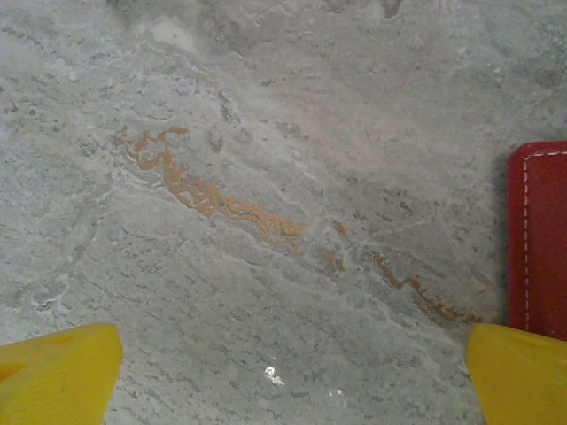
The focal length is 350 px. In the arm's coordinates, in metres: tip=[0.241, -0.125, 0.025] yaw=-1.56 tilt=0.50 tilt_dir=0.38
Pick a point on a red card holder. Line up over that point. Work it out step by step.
Red card holder: at (538, 164)
Where the gripper would land: (300, 329)
Error right in the image ≈ 0.064 m
Error up in the image ≈ 0.047 m
Image right, in the arm's axes = (cos(yaw), sin(yaw)) = (cos(-1.56), sin(-1.56)) = (0.011, -1.000)
Image up, in the arm's axes = (-sin(yaw), cos(yaw)) = (1.000, 0.011)
Move = error right · image right + error up · image up = 0.064 · (0.011, -1.000) + 0.047 · (1.000, 0.011) = (0.048, -0.063) m
Goal = tip + move = (0.241, -0.125) + (0.048, -0.063) = (0.289, -0.188) m
Length of the move = √(0.048² + (-0.063)²) = 0.079 m
Lined up to begin with (within 0.02 m)? 0.079 ≥ 0.02, so no
